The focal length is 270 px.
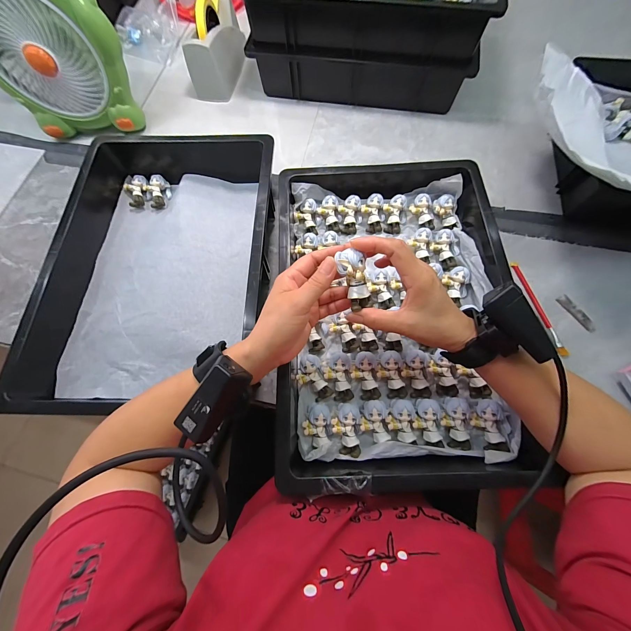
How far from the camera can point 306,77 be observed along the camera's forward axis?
1.871 feet

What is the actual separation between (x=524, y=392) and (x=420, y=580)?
188 mm

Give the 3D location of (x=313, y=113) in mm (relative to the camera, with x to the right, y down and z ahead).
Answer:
(-5, -448, 601)

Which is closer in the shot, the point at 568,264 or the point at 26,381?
the point at 26,381

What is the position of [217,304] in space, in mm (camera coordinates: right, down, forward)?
(-157, -17, 434)

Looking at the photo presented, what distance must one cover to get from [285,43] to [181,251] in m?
0.447

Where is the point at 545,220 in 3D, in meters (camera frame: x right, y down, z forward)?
(0.419, -0.172, 0.493)

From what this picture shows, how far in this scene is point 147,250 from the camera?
0.480 metres

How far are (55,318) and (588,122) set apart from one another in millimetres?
885

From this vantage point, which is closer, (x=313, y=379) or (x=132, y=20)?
(x=313, y=379)

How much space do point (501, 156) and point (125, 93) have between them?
2.507ft

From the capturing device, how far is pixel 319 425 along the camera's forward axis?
13.47 inches

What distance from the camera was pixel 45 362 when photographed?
0.390 m

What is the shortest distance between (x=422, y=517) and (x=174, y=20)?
1129 millimetres

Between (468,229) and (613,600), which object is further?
(468,229)

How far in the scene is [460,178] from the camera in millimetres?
421

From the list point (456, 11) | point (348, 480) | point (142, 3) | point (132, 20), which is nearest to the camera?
point (348, 480)

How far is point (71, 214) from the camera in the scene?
422mm

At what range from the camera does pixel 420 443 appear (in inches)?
13.86

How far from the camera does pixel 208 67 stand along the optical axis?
22.29 inches

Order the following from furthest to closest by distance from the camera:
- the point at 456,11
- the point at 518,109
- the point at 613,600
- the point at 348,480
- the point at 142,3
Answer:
the point at 142,3
the point at 518,109
the point at 456,11
the point at 348,480
the point at 613,600

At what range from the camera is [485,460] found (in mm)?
314

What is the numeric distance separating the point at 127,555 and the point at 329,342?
291mm
